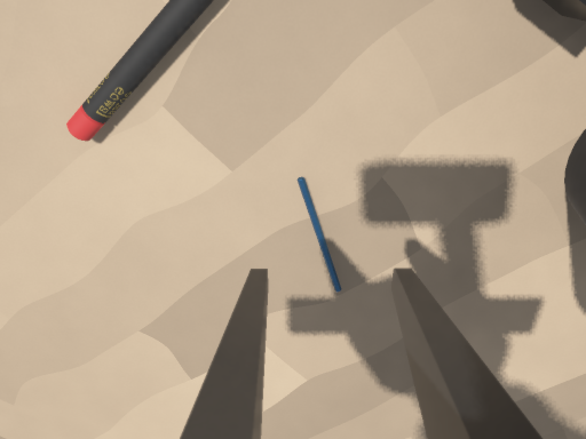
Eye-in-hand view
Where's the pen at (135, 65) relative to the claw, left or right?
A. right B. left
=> B
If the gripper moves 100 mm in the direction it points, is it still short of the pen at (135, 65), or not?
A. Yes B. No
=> B
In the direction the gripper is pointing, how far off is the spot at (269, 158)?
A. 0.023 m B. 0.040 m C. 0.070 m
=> C
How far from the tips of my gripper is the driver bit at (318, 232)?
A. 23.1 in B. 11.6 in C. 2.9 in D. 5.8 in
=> C
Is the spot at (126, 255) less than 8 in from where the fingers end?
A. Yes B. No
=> A
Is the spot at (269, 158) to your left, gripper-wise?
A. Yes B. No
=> A
